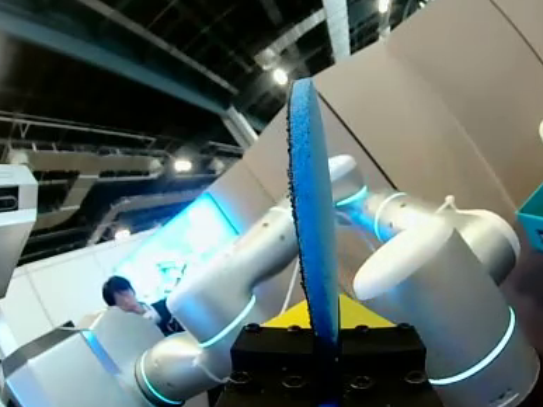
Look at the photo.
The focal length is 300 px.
Which object lies further away from the lens, the spot at (112,159) or the spot at (153,65)? Answer in JSON. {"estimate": "spot at (112,159)"}
How much farther into the scene does the spot at (79,226) lie than the spot at (500,32)? In m, please. Answer in JSON. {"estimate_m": 4.22}
Where along the depth axis is the spot at (432,195), counting from the camera? In m, please. Answer in JSON. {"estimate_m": 1.58}
How far is the spot at (146,146) from where the picture was taken? In m, please. Answer in JSON. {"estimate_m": 5.71}
Tell me the distance from the viewpoint to the spot at (524,13). In m, please. Answer in JSON. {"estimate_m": 1.08}
